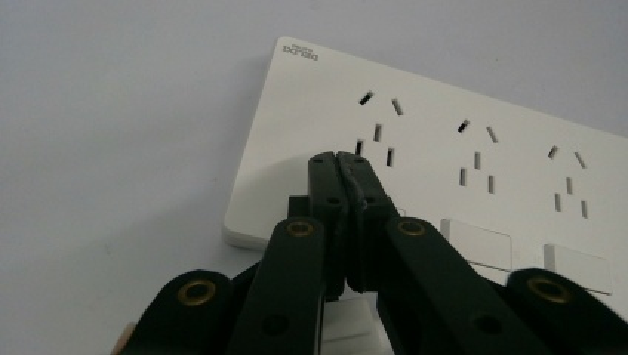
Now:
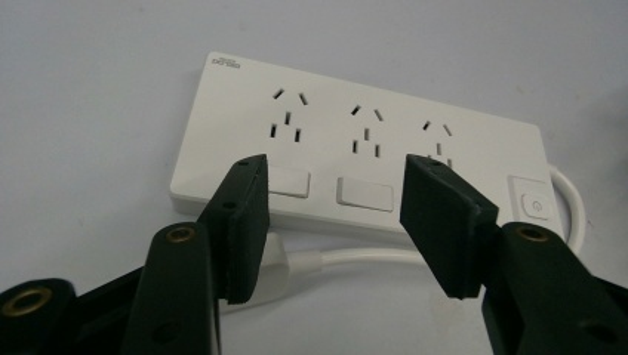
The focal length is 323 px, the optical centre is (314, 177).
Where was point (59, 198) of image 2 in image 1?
[85, 215]
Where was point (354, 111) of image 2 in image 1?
[461, 128]
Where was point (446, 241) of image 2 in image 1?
on the gripper
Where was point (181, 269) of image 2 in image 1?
on the gripper
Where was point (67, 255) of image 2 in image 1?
[91, 290]
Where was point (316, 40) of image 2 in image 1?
[402, 27]
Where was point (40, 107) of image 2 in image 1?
[69, 94]
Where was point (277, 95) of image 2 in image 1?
[364, 100]
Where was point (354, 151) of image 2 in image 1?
[462, 183]
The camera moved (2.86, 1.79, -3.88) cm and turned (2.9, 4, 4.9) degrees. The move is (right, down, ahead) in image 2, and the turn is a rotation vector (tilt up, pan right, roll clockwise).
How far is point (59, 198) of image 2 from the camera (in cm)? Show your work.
In image 1: (85, 215)
Lens distortion: small
Without the rotation = (85, 215) rotated by (-2.9, -4, -4.9) degrees = (52, 256)
Shift in y = 256 − 198 = 58 px
Pixels from centre = 256 − 177 = 79 px
Depth = (focal length × move down − pixels from centre × move ahead) / shift = (323 × 1.79 − 79 × (-3.88)) / 58 = (578.17 − (-306.52)) / 58 = 884.69 / 58 = 15.3 cm
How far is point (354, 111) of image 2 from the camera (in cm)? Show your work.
In image 1: (461, 128)
Lens distortion: small
Without the rotation = (461, 128) rotated by (-2.9, -4, -4.9) degrees = (430, 135)
Shift in x = 430 − 354 = 76 px
Pixels from centre = 430 − 314 = 116 px
Depth = (focal length × move right − pixels from centre × move ahead) / shift = (323 × 2.86 − 116 × (-3.88)) / 76 = (923.78 − (-450.08)) / 76 = 1373.86 / 76 = 18.1 cm
